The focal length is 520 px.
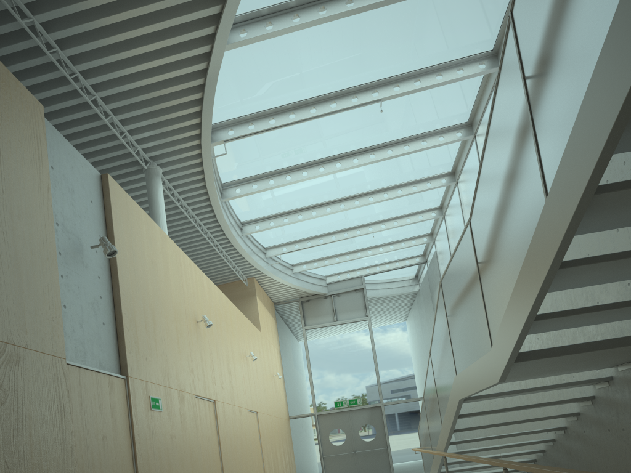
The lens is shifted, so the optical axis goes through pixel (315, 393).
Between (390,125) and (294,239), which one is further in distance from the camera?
(294,239)

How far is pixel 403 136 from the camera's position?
884 centimetres

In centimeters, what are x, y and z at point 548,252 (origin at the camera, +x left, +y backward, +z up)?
(-111, -250, 67)

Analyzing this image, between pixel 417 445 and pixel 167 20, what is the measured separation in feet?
40.2

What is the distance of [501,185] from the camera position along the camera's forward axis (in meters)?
3.08

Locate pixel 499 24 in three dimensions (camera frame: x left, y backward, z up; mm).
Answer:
(-2347, -6681, 4701)

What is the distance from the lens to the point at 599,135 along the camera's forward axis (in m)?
1.88

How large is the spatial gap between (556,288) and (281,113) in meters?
5.87

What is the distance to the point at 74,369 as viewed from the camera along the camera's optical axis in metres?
4.12

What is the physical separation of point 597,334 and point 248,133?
5351mm

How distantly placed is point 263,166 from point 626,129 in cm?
769

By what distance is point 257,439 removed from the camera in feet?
35.2

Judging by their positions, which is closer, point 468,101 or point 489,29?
point 489,29

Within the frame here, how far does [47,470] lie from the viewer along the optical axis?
3.53m

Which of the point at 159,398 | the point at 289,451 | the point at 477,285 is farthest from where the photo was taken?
the point at 289,451

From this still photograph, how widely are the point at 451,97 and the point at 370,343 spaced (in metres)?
8.19

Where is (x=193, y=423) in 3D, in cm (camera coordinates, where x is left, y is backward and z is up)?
(156, -672, -39)

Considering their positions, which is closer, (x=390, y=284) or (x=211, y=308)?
(x=211, y=308)

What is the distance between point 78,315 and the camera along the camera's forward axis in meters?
4.38

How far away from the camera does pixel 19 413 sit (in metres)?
3.33

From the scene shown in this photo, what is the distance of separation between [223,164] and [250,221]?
7.82ft

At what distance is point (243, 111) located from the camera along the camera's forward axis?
727 centimetres

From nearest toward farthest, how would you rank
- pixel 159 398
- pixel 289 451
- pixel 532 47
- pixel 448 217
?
pixel 532 47
pixel 159 398
pixel 448 217
pixel 289 451
